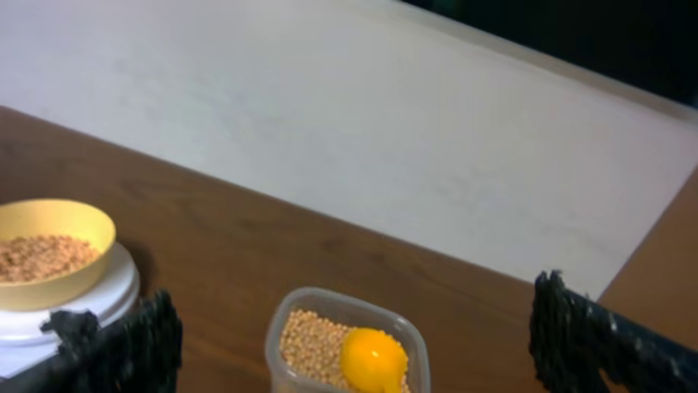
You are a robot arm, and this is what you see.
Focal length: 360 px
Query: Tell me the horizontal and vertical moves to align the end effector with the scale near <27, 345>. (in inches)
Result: Needs 10.5 inches left and 6.5 inches down to point at the scale.
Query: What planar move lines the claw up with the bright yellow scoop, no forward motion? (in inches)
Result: Go 1.1 inches right and 8.3 inches down.
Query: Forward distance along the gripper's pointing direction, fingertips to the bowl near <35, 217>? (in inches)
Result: Close to 9.4 inches.
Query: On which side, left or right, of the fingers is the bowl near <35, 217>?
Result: Left, that's it.
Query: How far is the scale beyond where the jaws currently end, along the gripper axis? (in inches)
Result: Close to 5.6 inches.
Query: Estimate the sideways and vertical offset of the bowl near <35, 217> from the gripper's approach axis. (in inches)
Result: To line the gripper up with the bowl near <35, 217> in its own frame, it should move 12.4 inches left and 3.8 inches down.
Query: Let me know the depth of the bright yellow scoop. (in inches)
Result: Its depth is about 13.3 inches.
